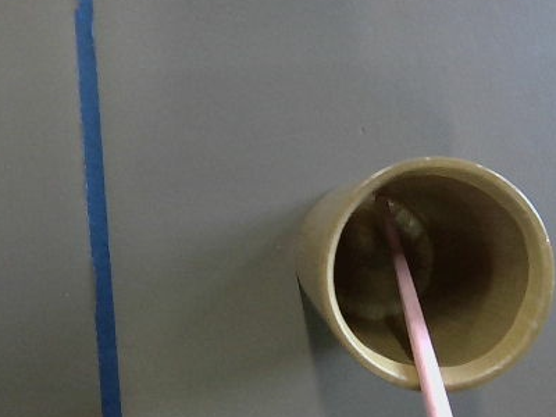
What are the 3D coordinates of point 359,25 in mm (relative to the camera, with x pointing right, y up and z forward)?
(45, 100, 354)

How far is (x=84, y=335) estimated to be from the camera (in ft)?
1.114

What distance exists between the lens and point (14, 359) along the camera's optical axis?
1.106 ft

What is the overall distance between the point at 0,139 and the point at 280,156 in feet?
0.480

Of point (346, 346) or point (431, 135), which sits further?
point (431, 135)

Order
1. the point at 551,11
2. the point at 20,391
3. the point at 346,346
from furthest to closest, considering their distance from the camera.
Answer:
the point at 551,11 > the point at 20,391 > the point at 346,346

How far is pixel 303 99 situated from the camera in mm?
351

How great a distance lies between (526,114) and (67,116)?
25.0 cm

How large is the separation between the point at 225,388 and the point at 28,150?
0.163 m

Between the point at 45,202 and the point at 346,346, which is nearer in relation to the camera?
the point at 346,346

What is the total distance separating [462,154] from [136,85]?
18.1 centimetres

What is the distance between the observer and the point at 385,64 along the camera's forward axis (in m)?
0.354

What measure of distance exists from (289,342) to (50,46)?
0.662 feet

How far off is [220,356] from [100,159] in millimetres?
123

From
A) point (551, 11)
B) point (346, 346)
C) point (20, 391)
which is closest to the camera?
point (346, 346)

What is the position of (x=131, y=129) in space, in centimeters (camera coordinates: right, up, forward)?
(-7.8, 4.2, 34.5)

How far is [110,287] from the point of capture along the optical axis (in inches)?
13.44

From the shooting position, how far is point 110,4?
1.136ft

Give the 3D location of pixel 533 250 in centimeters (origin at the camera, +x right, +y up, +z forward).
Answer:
(9.0, -1.5, 22.5)

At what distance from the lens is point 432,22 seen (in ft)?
1.168

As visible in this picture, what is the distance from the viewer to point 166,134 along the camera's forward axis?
13.61 inches

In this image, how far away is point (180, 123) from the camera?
34.6 cm
